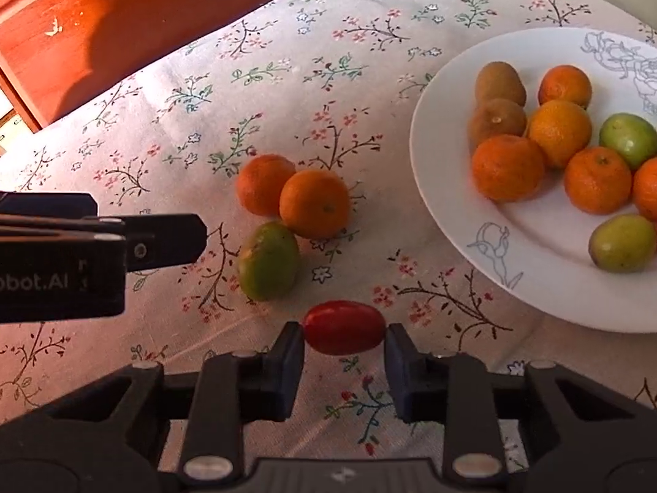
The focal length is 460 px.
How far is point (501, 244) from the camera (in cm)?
18.3
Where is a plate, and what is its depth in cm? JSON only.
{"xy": [530, 247], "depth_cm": 18.1}
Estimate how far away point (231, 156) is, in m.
0.27
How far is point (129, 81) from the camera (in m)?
0.35
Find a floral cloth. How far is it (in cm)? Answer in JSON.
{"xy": [322, 75], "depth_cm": 29.7}
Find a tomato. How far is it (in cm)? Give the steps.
Location: (336, 327)
Edges: (344, 300), (344, 355)
Span in the image = 355 - 300 = 55 px
Actual span ~ 1.7 cm
Distance from the camera = focal length * actual span / span in the image = 460 * 1.7 / 55 = 14.2 cm
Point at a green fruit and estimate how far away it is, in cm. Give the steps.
Location: (271, 255)
Edges: (269, 222), (269, 300)
Span in the image = 300 - 222 = 78 px
Actual span ~ 3.4 cm
Distance from the camera = focal length * actual span / span in the image = 460 * 3.4 / 78 = 20.1 cm
